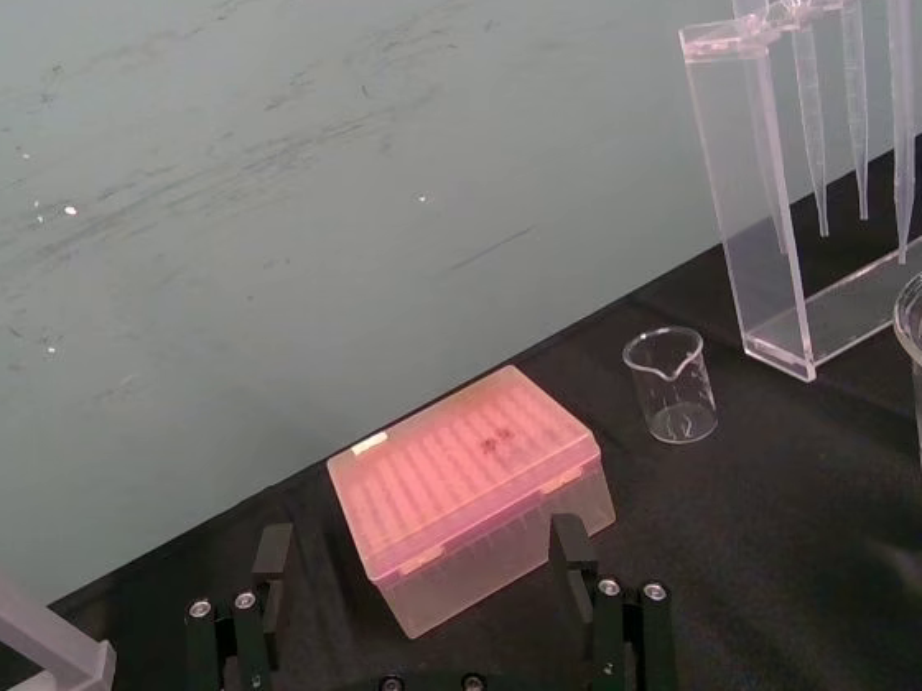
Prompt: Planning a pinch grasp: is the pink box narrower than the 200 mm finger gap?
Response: Yes.

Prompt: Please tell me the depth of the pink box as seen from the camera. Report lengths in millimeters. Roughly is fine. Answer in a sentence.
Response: The camera is separated from the pink box by 310 mm.

